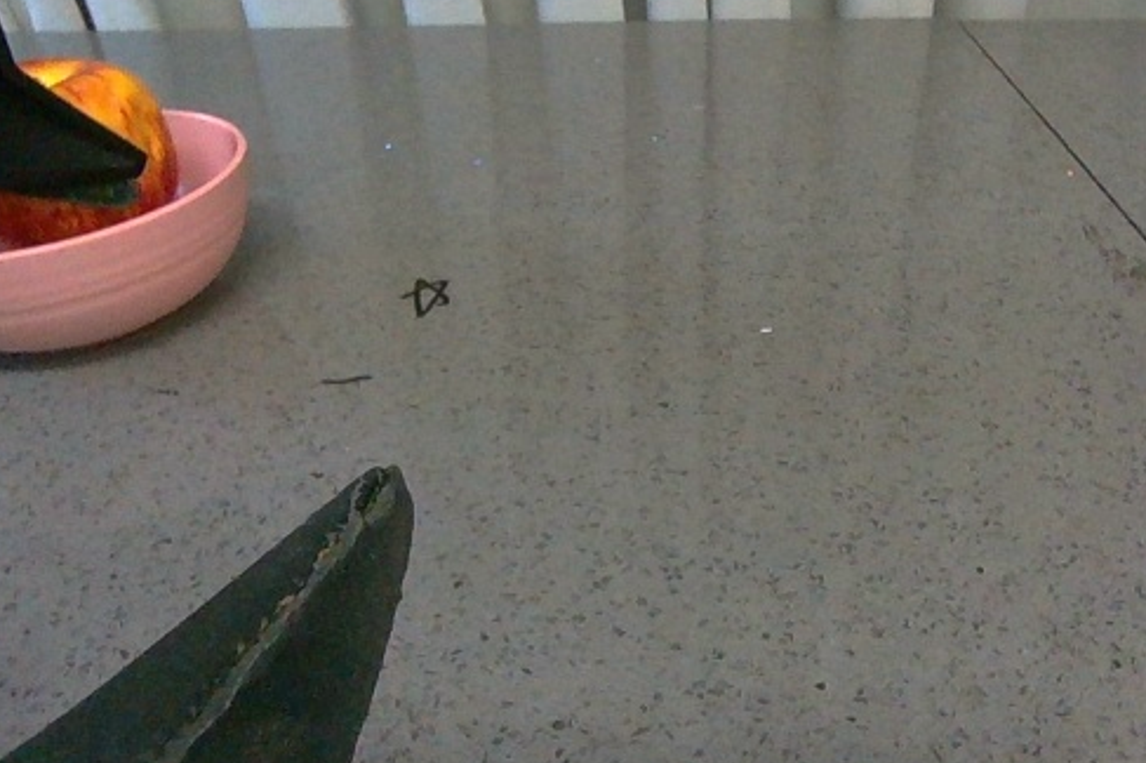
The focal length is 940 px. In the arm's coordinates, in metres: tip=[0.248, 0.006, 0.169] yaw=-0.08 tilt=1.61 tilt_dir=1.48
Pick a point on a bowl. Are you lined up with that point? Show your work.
Bowl: pixel (90, 288)
Spot straight below the gripper: below the image
Gap right in the image ~ -0.207 m
Gap up in the image ~ 0.191 m
Image right, in the arm's axes = (cos(yaw), sin(yaw)) = (cos(-0.08), sin(-0.08)) = (0.997, -0.080)
Image up, in the arm's axes = (-sin(yaw), cos(yaw)) = (0.080, 0.997)
Move = gap right * image right + gap up * image up = -0.207 * (0.997, -0.080) + 0.191 * (0.080, 0.997) = (-0.191, 0.207) m
Goal = tip + move = (0.248, 0.006) + (-0.191, 0.207) = (0.057, 0.213) m
Length of the move = sqrt((-0.191)**2 + 0.207**2) = 0.282 m
Lined up (within 0.02 m)? 0.282 >= 0.02, so no
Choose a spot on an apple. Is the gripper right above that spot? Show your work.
Apple: pixel (102, 88)
Spot straight below the gripper: below the image
Gap right in the image ~ -0.226 m
Gap up in the image ~ 0.260 m
Image right, in the arm's axes = (cos(yaw), sin(yaw)) = (cos(-0.08), sin(-0.08)) = (0.997, -0.080)
Image up, in the arm's axes = (-sin(yaw), cos(yaw)) = (0.080, 0.997)
Move = gap right * image right + gap up * image up = -0.226 * (0.997, -0.080) + 0.260 * (0.080, 0.997) = (-0.205, 0.277) m
Goal = tip + move = (0.248, 0.006) + (-0.205, 0.277) = (0.043, 0.283) m
Length of the move = sqrt((-0.205)**2 + 0.277**2) = 0.345 m
Lined up (within 0.02 m)? 0.345 >= 0.02, so no
